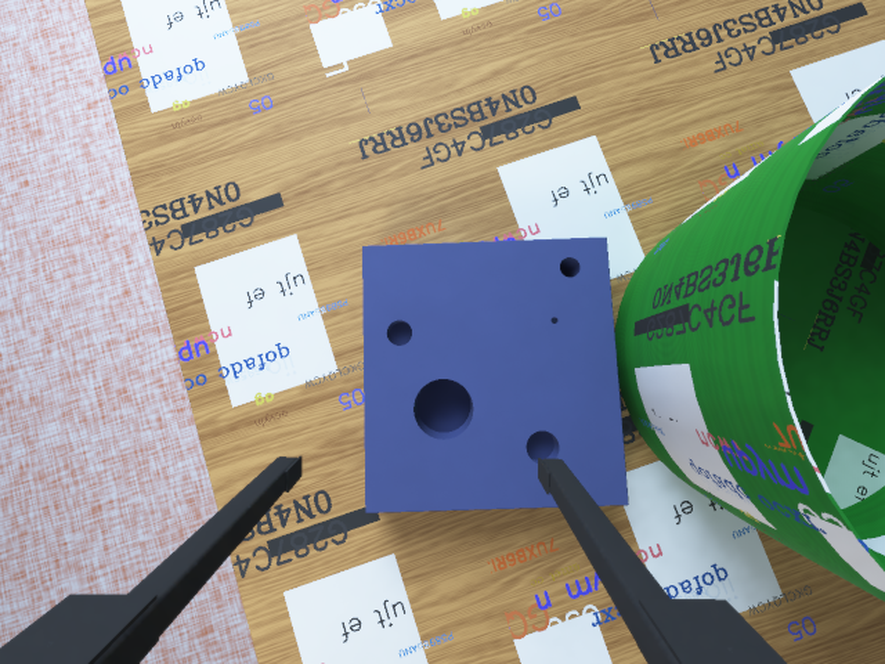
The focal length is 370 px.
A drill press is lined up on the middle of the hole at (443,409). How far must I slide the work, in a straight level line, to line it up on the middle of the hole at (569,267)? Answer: 12.4 cm
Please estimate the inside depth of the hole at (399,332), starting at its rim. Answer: 1.0 cm
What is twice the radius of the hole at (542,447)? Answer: 2.1 cm
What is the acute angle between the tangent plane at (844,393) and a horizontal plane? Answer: 0°
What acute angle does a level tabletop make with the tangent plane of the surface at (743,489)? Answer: 87°
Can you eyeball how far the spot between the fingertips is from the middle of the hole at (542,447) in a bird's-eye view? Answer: 7.2 cm
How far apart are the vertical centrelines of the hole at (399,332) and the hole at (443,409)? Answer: 5.7 cm
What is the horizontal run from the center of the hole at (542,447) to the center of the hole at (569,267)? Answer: 11.8 cm
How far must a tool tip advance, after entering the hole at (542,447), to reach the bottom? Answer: 1.2 cm
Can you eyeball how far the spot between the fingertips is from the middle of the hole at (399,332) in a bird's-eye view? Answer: 7.0 cm
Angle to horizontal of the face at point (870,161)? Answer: 86°
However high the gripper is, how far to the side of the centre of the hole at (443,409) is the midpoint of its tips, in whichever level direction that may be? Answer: 2.1 cm
